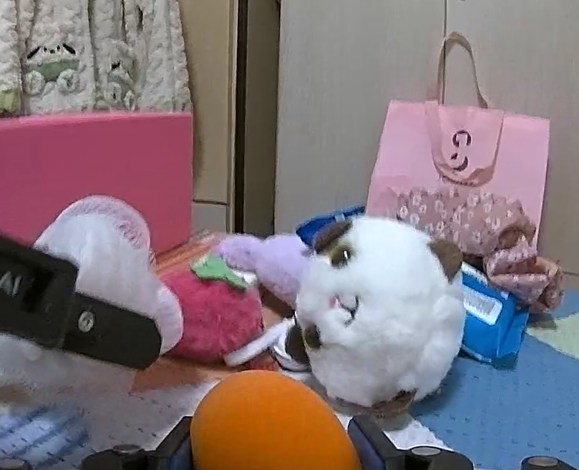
Prompt: How much more depth does point (544,41) have than the orange egg-shaped sponge seen at (275,451)? Roughly is fine.
Response: 812 mm

Prompt: Does the gap between the lens and point (373,295) exceed 300 mm? Yes or no?
Response: No

Prompt: What depth would a depth sensor at the camera report for point (138,337)? Roughly is fine.
Response: 148 mm

Prompt: Which sits closer to the camera, point (10,107) or point (99,192), in this frame?
Response: Point (99,192)

